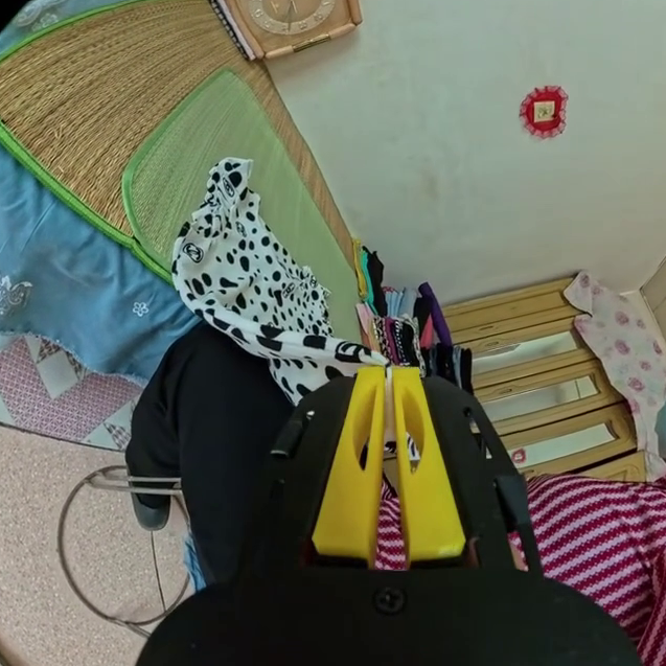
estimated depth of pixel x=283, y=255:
0.90 m.
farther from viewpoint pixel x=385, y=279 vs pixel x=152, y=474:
Pixel x=385, y=279.
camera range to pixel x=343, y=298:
1.46 m.
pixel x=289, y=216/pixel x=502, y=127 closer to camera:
Pixel x=289, y=216.
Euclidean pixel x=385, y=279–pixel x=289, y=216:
1.48 m.
